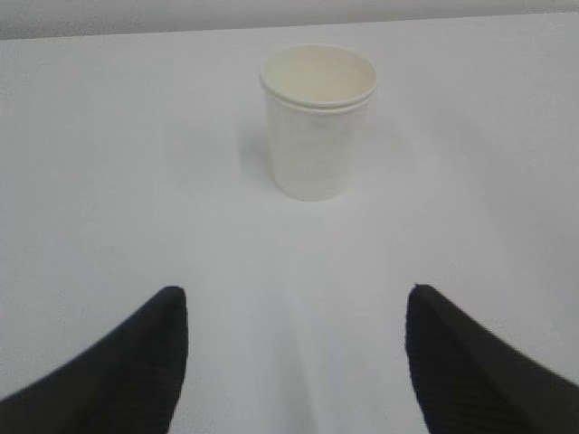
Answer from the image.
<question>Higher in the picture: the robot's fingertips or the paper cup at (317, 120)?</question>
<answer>The paper cup at (317, 120).</answer>
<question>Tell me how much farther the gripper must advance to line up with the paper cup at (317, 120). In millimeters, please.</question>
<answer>151 millimeters.</answer>
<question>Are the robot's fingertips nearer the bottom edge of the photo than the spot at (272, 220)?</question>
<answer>Yes.</answer>
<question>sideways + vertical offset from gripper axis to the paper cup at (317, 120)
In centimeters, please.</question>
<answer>1.2 centimeters right, 2.6 centimeters up.</answer>
